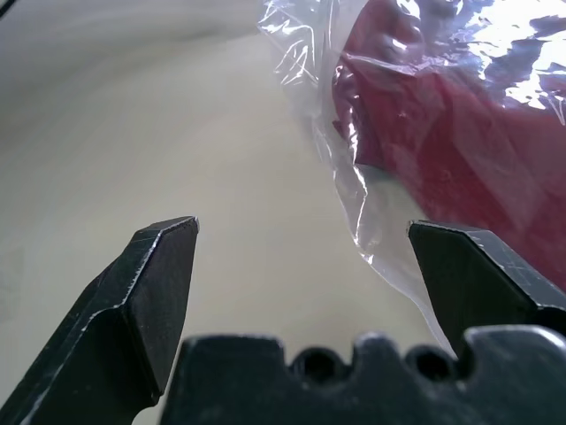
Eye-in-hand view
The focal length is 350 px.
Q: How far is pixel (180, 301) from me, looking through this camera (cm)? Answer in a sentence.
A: Measured from the camera, pixel (180, 301) is 8.6 centimeters away.
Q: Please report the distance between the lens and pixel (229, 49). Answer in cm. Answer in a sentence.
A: Seen from the camera, pixel (229, 49) lies at a depth of 29.7 centimeters.
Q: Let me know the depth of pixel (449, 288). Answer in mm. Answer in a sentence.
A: Looking through the camera, pixel (449, 288) is about 82 millimeters away.
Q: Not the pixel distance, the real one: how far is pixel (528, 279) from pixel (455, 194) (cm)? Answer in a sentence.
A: distance from pixel (528, 279) to pixel (455, 194) is roughly 11.7 centimeters
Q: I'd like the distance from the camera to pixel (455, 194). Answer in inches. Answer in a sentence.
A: Along the camera's viewing axis, pixel (455, 194) is 6.7 inches out.
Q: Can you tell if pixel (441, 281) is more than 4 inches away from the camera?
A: No.
